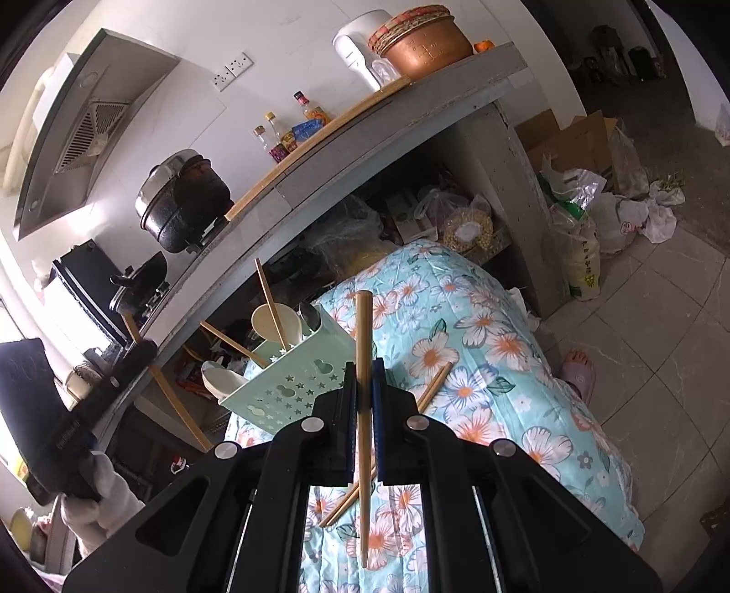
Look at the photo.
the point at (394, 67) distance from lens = 0.496 m.
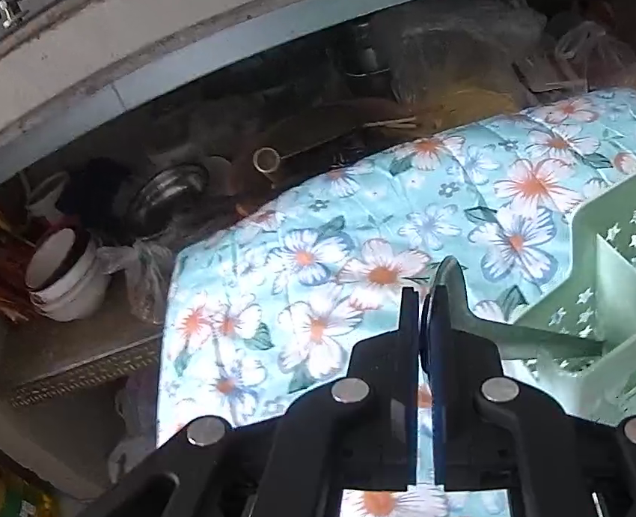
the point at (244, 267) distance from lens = 0.421 m.
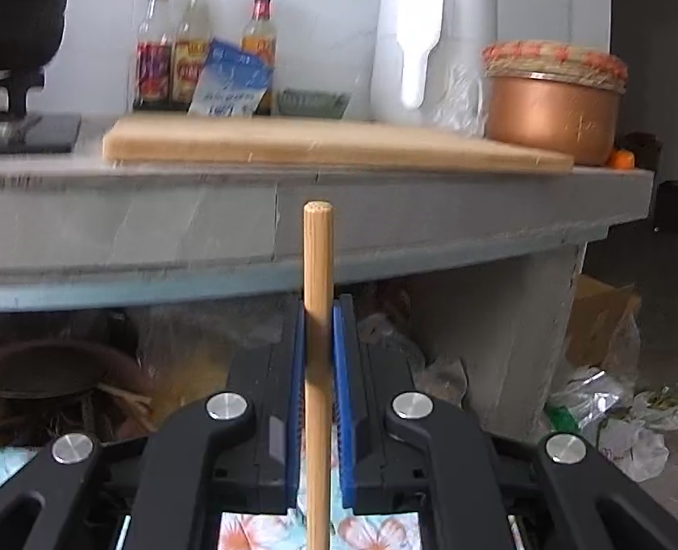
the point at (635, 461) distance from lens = 1.077 m.
